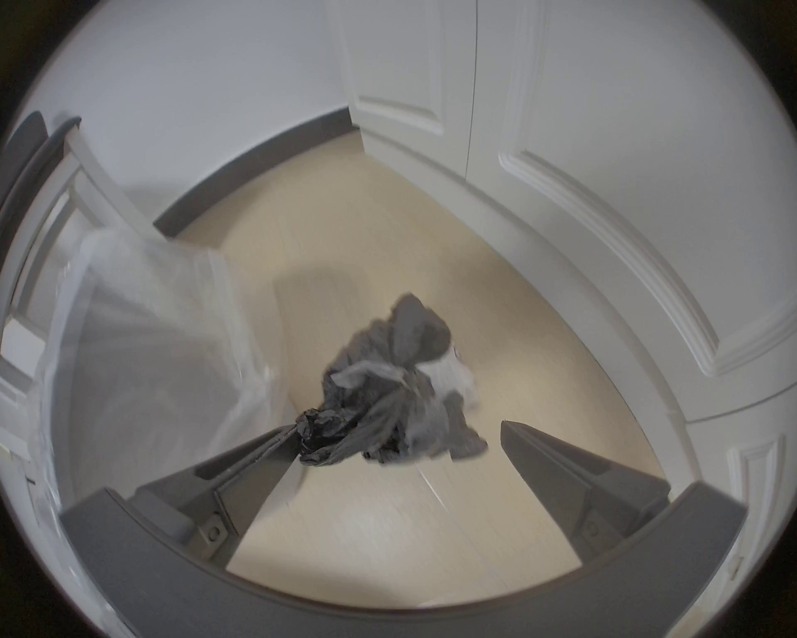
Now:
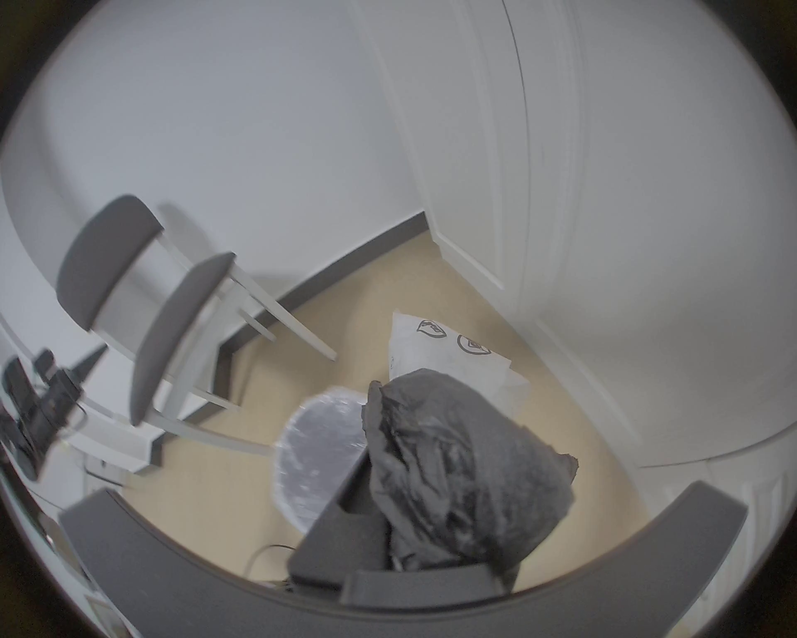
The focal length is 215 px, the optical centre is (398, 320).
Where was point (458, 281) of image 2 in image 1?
[383, 172]
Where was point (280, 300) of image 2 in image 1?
[157, 222]
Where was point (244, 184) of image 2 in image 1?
out of view
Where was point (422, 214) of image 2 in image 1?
[347, 111]
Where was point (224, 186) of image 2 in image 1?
out of view
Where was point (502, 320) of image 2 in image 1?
[444, 208]
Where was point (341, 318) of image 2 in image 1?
[222, 231]
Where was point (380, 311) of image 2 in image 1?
[271, 213]
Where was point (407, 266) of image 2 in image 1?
[318, 165]
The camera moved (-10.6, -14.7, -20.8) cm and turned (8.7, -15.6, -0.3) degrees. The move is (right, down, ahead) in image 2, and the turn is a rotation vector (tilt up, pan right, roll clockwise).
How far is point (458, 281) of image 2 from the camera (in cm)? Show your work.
Same point in image 1: (383, 172)
Lens distortion: too large to triangulate
Estimated depth ≈ 68.9 cm
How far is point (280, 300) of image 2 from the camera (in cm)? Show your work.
Same point in image 1: (157, 222)
Lens distortion: too large to triangulate
Estimated depth ≈ 84.7 cm
